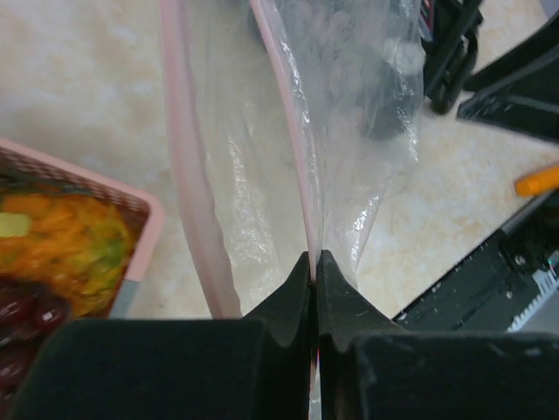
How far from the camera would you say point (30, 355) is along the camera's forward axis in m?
0.225

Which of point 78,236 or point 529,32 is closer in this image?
point 78,236

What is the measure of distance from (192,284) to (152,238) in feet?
0.327

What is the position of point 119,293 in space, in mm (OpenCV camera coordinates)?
(-116, 61, 288)

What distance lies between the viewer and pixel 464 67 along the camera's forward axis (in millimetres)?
506

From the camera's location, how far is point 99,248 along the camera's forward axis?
0.919ft

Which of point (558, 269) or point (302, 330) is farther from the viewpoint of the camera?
point (558, 269)

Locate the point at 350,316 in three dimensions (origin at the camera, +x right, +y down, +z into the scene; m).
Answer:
(0.016, 0.024, 0.083)

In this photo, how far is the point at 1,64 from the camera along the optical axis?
0.360 metres

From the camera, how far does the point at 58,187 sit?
0.929ft

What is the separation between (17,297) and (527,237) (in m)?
0.578

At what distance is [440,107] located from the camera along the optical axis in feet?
1.612

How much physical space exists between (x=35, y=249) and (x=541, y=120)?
355 millimetres

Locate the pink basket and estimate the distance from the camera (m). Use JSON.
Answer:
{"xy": [142, 229], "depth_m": 0.319}

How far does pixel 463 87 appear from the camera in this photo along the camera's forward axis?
346mm

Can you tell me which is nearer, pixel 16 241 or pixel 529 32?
pixel 16 241

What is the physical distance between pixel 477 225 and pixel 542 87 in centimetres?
29.9

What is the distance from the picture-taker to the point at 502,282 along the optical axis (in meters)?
0.494

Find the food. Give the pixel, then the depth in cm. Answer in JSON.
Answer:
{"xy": [45, 237], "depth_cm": 26.5}

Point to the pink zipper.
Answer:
(297,149)
